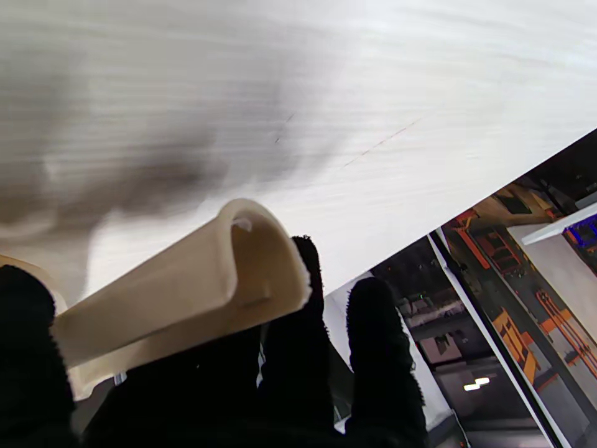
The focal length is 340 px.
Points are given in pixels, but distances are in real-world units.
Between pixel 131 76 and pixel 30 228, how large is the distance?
76 mm

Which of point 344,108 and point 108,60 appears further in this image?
point 344,108

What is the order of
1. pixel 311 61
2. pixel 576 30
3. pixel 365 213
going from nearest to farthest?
pixel 311 61
pixel 576 30
pixel 365 213

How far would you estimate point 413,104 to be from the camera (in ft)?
0.467

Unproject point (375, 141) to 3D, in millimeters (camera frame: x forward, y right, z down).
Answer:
(156, 33, -36)

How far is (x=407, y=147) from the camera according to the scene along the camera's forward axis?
6.84 inches

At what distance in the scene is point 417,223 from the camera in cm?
30.2

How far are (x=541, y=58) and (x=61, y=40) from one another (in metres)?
0.171

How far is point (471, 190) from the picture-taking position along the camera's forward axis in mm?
274

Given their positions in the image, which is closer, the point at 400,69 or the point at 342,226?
the point at 400,69

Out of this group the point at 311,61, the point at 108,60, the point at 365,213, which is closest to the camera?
the point at 108,60

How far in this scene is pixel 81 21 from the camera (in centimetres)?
6.6

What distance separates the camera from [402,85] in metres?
0.129

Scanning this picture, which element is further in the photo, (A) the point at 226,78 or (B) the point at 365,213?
(B) the point at 365,213

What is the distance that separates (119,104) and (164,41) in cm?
2.2

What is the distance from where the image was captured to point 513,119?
191mm

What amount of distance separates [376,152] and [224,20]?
0.334 ft

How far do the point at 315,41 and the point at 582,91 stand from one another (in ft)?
0.556

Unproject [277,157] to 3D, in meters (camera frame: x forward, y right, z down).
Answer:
(0.137, -0.009, -0.027)

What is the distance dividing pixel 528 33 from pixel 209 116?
0.385 ft

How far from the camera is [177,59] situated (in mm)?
83

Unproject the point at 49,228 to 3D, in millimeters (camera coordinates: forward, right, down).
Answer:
(119, -96, 2)

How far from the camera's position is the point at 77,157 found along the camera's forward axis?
0.315ft
